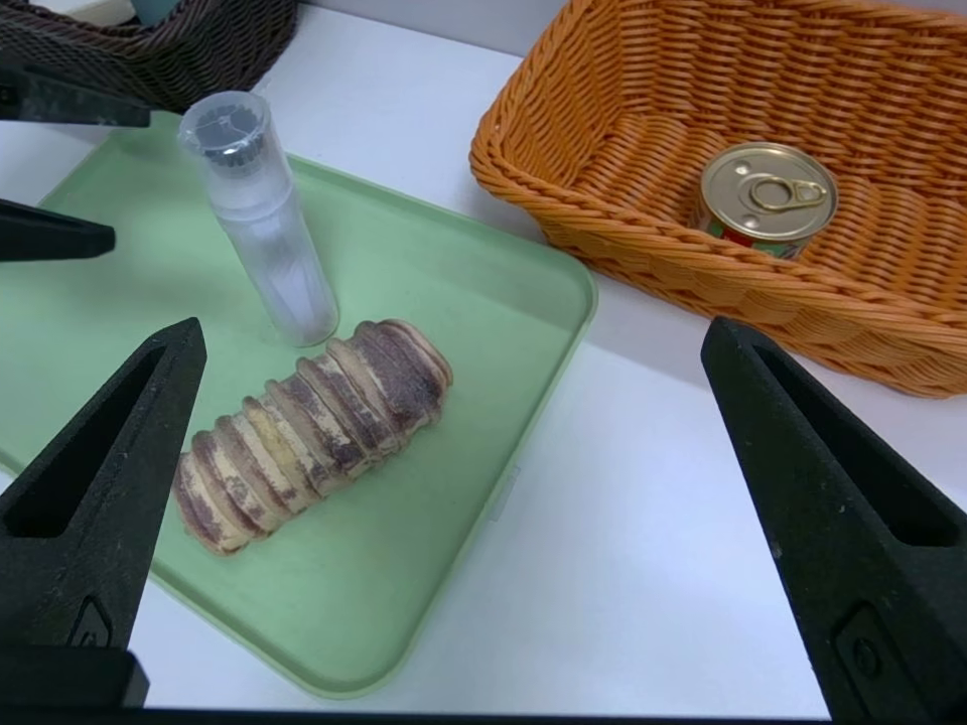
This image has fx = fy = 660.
Rotate this image 180 degrees: would the bottle near (258, 218) then appear lower than the roll?
[1] yes
[2] no
[1] yes

If you cut the picture in two and binned the half with the bottle near (258, 218), which half, right or left, did you bin?
[1] right
[2] left
[2] left

Which way should the roll slide to get farther from the centre of the photo, left or right?
[1] left
[2] right
[1] left

